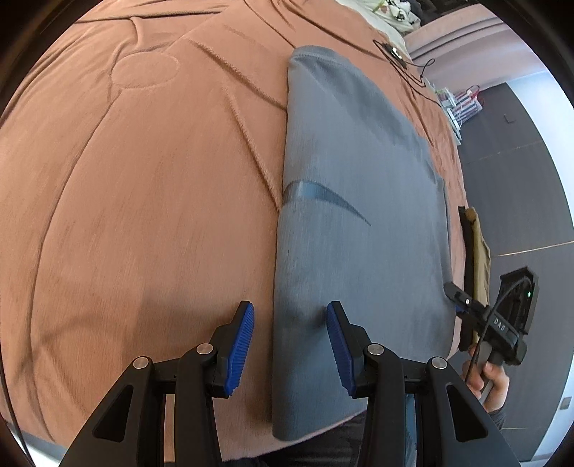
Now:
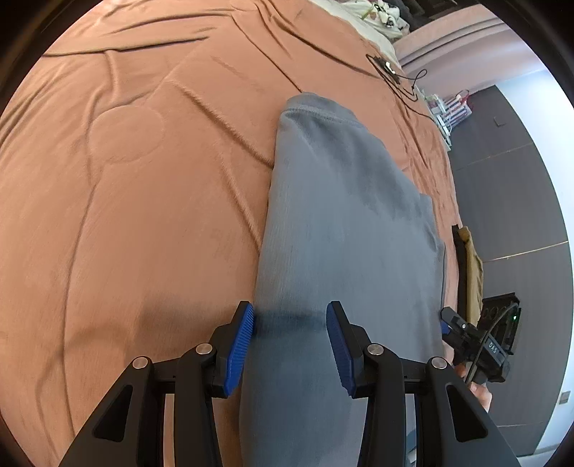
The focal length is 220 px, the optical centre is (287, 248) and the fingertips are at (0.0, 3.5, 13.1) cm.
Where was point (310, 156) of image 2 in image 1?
[317, 87]
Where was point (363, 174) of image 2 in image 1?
[364, 106]
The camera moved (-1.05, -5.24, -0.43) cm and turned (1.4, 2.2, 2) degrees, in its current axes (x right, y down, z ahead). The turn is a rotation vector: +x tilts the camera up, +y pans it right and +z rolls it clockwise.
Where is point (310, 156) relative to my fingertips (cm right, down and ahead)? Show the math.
Match in image 1: (317, 87)
Lens distortion: too large to triangulate
Depth by eye: about 15.9 cm
Right of the camera: about 1.8 cm
Down from the camera: about -7.1 cm
Offset = (right, down, depth) - fingertips = (1.8, -7.1, 15.9) - (0.0, 3.5, 13.1) = (1.8, -10.6, 2.8) cm
Is that point where the fingertips would close? no
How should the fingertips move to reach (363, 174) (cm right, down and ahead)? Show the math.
Match in image 1: (364, 106)
Lens distortion: too large to triangulate
Depth by eye: about 19.2 cm
Right of the camera: about 7.2 cm
Down from the camera: about -7.0 cm
Offset = (right, down, depth) - fingertips = (7.2, -7.0, 19.2) - (0.0, 3.5, 13.1) = (7.2, -10.5, 6.1) cm
Is that point where the fingertips would close? no
